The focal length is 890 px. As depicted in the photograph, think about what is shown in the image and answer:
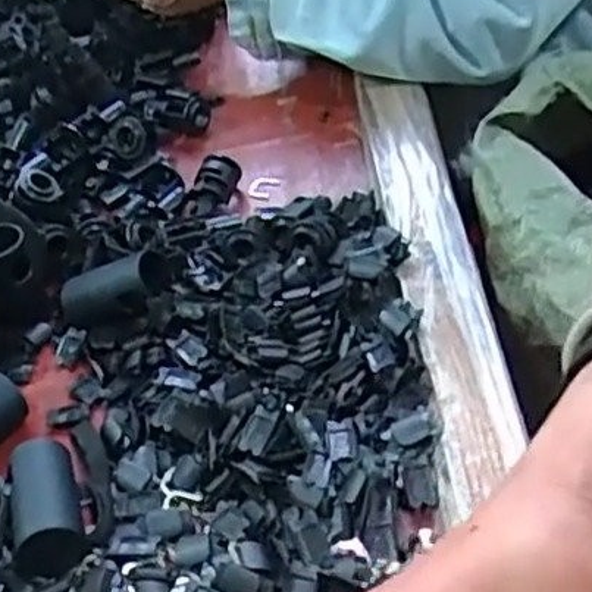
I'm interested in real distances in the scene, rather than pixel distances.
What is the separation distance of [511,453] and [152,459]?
17.0 cm

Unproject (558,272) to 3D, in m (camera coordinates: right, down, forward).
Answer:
(0.145, -0.012, 0.499)

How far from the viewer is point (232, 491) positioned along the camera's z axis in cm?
40.6

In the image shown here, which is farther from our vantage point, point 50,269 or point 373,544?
point 50,269

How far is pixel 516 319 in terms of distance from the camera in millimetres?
509

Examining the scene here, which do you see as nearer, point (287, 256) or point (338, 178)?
point (287, 256)

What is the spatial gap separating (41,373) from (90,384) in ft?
0.13

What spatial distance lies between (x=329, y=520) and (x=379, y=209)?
218mm

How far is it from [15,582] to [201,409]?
116mm

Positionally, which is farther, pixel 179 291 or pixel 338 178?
pixel 338 178

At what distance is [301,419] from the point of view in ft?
1.38

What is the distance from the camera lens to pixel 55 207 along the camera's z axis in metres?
0.57

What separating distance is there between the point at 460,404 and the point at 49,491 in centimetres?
19.4

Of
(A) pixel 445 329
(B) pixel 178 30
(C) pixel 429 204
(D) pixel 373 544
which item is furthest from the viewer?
(B) pixel 178 30

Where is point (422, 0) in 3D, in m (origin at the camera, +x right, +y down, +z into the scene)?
(0.080, -0.188, 0.583)

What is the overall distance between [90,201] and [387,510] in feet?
1.03

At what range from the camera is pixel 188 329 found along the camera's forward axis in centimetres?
46.6

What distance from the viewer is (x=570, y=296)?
47.7 centimetres

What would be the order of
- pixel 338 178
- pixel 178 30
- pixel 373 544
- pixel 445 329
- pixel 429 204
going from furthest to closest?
pixel 178 30 > pixel 338 178 > pixel 429 204 > pixel 445 329 > pixel 373 544

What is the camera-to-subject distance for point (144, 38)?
2.439ft

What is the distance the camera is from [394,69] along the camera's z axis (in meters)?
0.62

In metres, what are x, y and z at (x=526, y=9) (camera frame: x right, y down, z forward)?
(0.142, -0.177, 0.568)

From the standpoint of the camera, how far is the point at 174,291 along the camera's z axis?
493 mm
